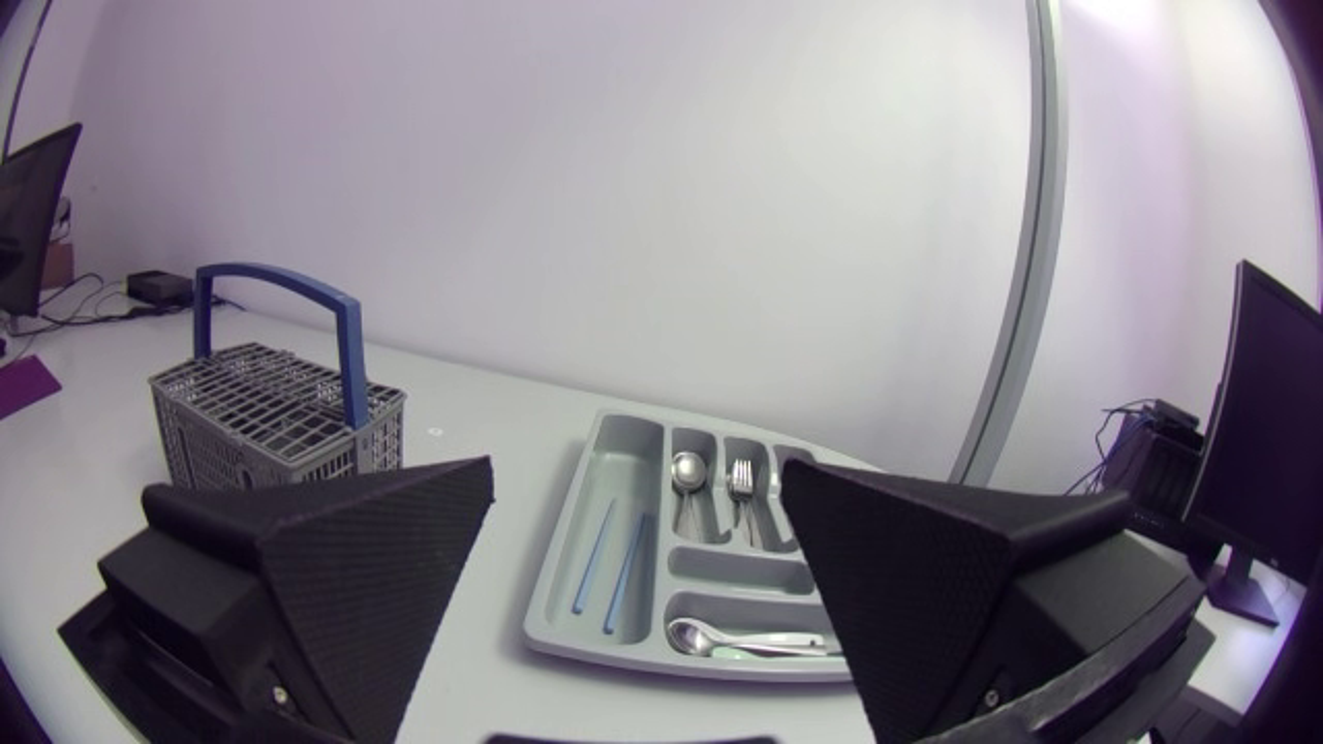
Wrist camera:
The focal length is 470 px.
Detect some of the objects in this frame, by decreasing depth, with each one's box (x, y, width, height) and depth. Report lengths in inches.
1. silver fork: [728, 459, 35, 91]; 21.6 in
2. silver spoon: [672, 451, 35, 88]; 21.3 in
3. gray cutlery tray: [523, 411, 327, 271]; 15.1 in
4. silver spoon: [666, 618, 173, 39]; 11.6 in

